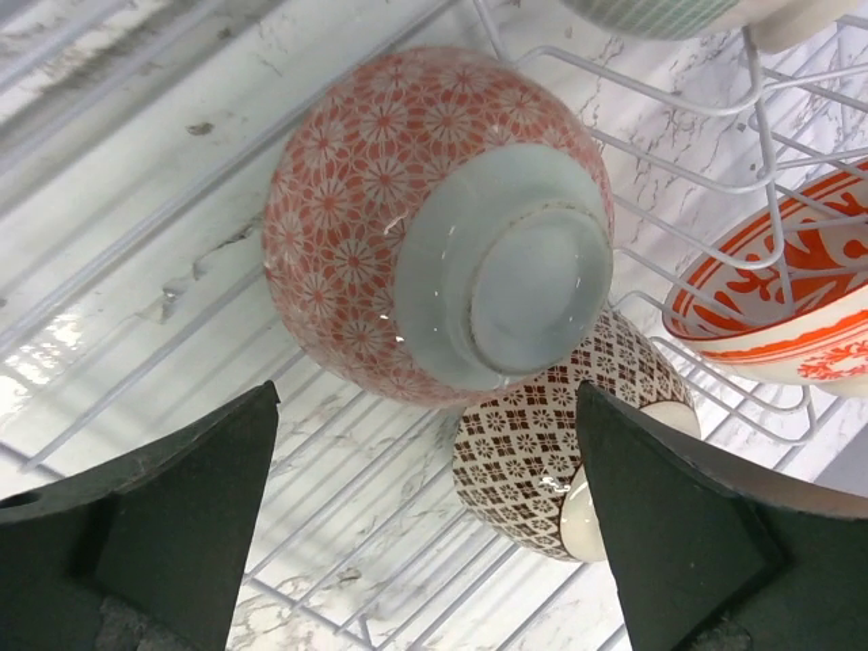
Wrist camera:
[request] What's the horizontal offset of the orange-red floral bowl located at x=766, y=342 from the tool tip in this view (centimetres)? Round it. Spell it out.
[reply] eleven centimetres right
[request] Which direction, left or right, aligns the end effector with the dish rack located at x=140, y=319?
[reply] left
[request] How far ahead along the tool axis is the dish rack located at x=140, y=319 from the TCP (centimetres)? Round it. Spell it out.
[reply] three centimetres
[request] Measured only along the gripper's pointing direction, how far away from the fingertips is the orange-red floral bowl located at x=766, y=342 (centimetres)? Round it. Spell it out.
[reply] three centimetres
